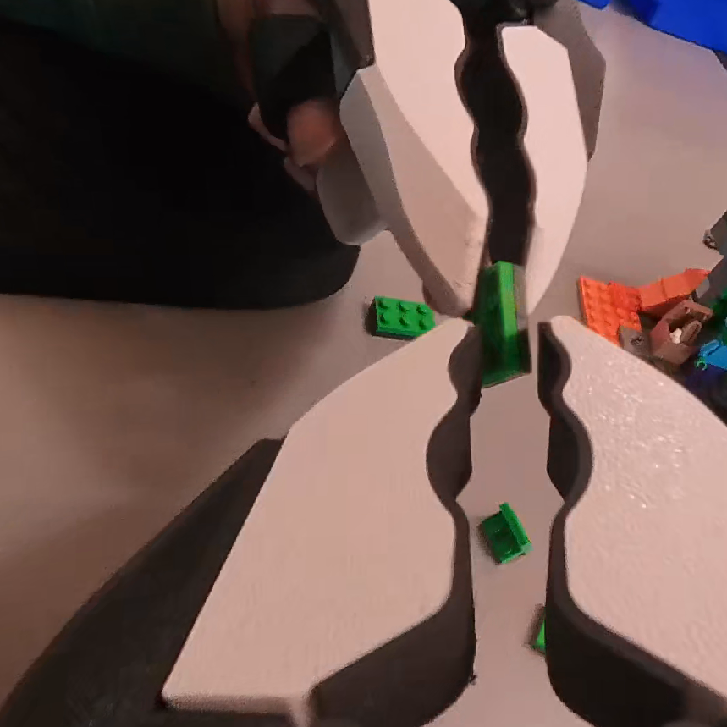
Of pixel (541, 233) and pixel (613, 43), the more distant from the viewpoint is pixel (613, 43).
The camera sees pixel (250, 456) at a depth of 3.8in.
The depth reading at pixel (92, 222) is 9.7in.
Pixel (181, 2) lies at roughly 10.3in from the camera.
